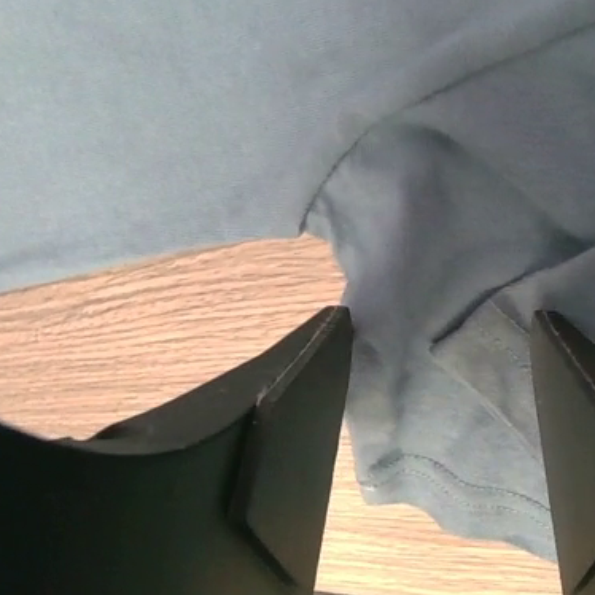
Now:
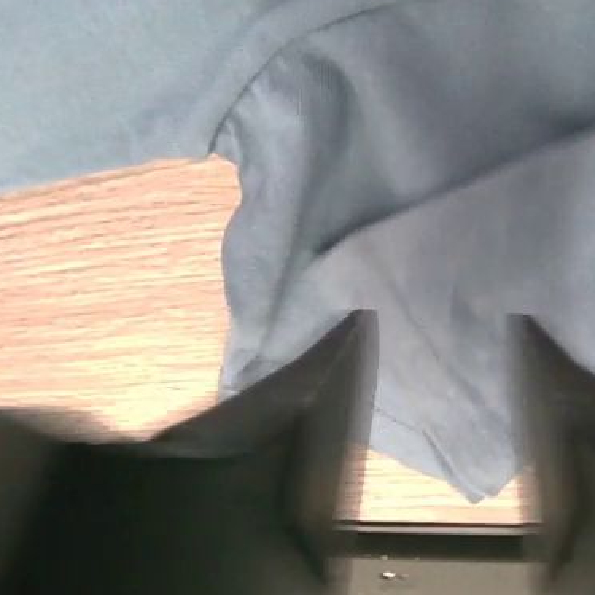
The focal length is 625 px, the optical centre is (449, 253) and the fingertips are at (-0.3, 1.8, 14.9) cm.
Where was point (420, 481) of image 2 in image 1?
[533, 574]
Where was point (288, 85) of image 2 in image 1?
[381, 162]
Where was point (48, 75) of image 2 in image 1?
[147, 153]
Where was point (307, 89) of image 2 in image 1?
[402, 165]
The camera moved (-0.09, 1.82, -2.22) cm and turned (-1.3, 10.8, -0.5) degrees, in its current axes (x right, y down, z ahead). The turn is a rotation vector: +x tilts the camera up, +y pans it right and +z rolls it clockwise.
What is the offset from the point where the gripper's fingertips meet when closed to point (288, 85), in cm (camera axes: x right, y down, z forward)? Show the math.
Match in image 1: (381, 162)
Lens distortion: small
With the camera's turn undone = (381, 162) rotated by (1.3, -10.8, 0.5) degrees = (258, 142)
Shift in y = 142 - 85 = 57 px
Pixels from centre = 142 - 253 = -111 px
Depth = (focal length * move down - pixels from centre * move ahead) / shift = (625 * 1.82 - (-111) * (-2.22)) / 57 = (1137.5 - 246.42) / 57 = 891.08 / 57 = 15.6 cm
Right of the camera = (x - centre x) * depth / focal length = (288 - 449) * 15.6 / 625 = -4.0 cm
Down from the camera = (y - centre y) * depth / focal length = (85 - 253) * 15.6 / 625 = -4.2 cm
From the fingertips = (right, down, depth) - fingertips = (-4.0, -4.2, 15.6) - (-0.3, 1.8, 14.9) = (-3.7, -6.0, 0.7) cm
Would the fingertips close on that exact spot? no
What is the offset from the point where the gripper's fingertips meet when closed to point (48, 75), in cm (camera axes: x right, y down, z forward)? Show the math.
Match in image 1: (147, 153)
Lens distortion: small
With the camera's turn undone = (147, 153) rotated by (1.3, -10.8, 0.5) degrees = (-16, 122)
Shift in x = -16 - 48 = -64 px
Pixels from centre = -16 - 449 = -465 px
Depth = (focal length * move right - pixels from centre * move ahead) / shift = (625 * (-0.09) - (-465) * (-2.22)) / (-64) = (-56.25 - 1032.3) / (-64) = -1088.55 / (-64) = 17.0 cm
Right of the camera: about -11.1 cm
Down from the camera: about -4.9 cm
From the fingertips = (right, down, depth) - fingertips = (-11.1, -4.9, 17.0) - (-0.3, 1.8, 14.9) = (-10.8, -6.7, 2.1) cm
Would the fingertips close on that exact spot? no
